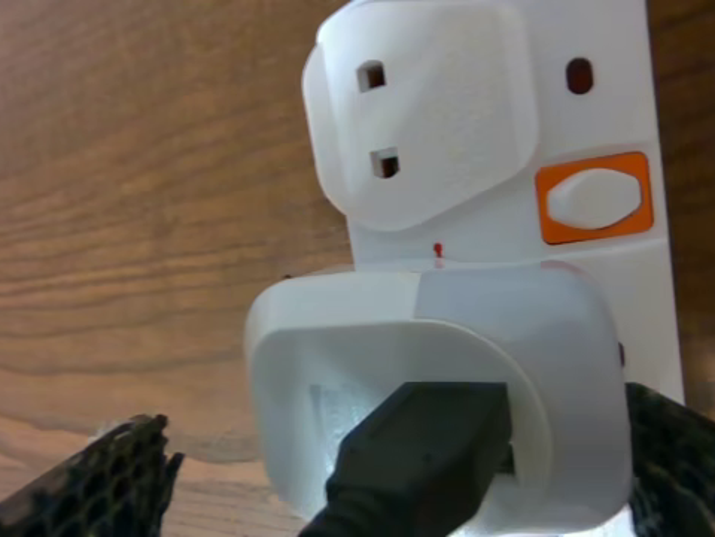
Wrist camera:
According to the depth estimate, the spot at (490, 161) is 9.4 cm from the camera.
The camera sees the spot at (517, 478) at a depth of 7.2 cm.
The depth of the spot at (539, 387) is 6.9 cm.
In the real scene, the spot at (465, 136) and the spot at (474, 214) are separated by 1.5 cm, point to point.
